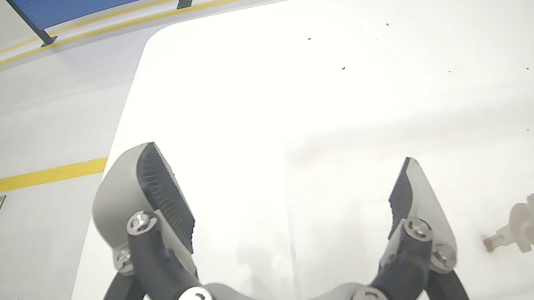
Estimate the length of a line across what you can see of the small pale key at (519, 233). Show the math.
Physical span ≈ 2.2 cm
Endpoints: (509, 217), (530, 250)
Span in pixels = sqrt((530 - 509)^2 + (250 - 217)^2) = 39 px
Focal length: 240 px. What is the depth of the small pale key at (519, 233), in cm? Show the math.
Depth = focal length * physical span / span in pixels = 240 * 2.2 / 39 = 13.5 cm
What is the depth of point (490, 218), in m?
0.167
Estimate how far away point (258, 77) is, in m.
0.287
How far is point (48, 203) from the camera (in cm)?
115.4
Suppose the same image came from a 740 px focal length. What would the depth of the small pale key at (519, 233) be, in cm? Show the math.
Depth = focal length * physical span / span in pixels = 740 * 2.2 / 39 = 41.7 cm
